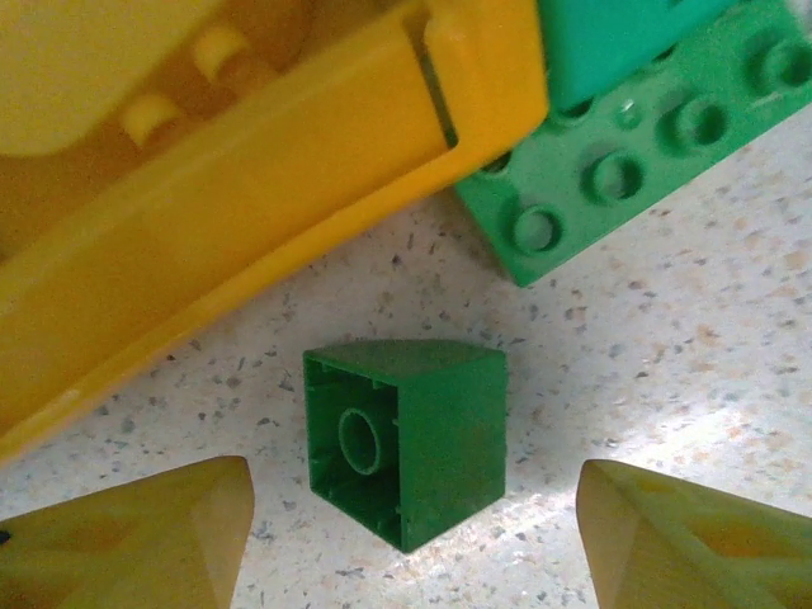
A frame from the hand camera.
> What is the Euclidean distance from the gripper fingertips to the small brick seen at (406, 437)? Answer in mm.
14 mm, roughly.
